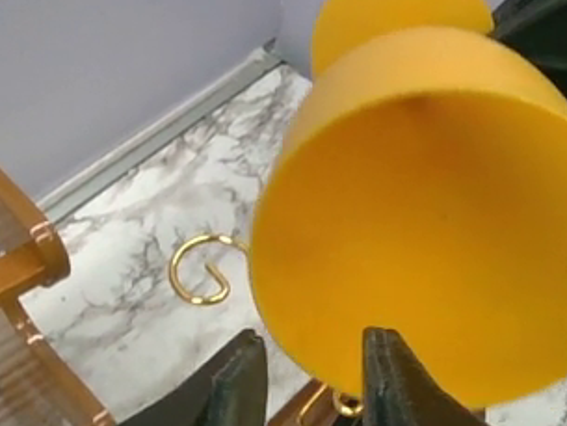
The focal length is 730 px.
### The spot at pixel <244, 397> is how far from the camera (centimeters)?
11.3 cm

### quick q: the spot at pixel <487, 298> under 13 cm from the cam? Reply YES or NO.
NO

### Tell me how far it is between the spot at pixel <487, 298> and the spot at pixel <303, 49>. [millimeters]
813 mm

